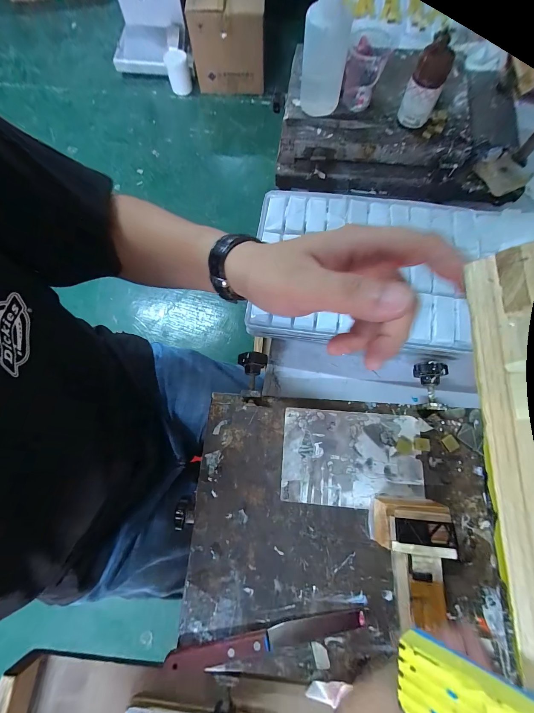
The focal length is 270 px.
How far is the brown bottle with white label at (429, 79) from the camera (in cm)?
39.0
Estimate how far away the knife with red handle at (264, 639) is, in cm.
24.9
